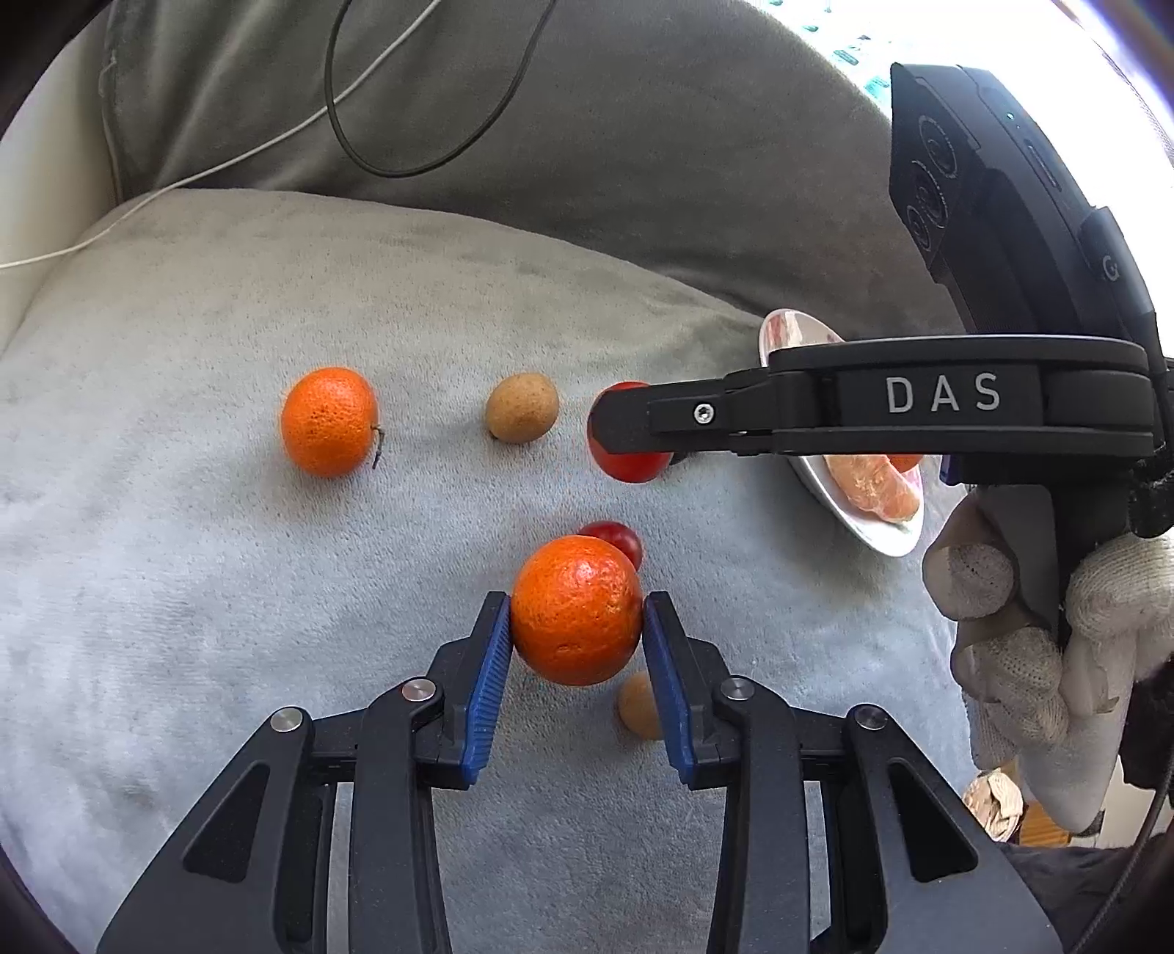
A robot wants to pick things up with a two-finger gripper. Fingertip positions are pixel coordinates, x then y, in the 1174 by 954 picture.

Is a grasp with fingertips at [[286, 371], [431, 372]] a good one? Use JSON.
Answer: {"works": false, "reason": "slips"}

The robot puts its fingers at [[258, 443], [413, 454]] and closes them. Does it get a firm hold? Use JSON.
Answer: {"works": true}

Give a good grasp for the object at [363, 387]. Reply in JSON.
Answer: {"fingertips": [[258, 451], [409, 423]]}

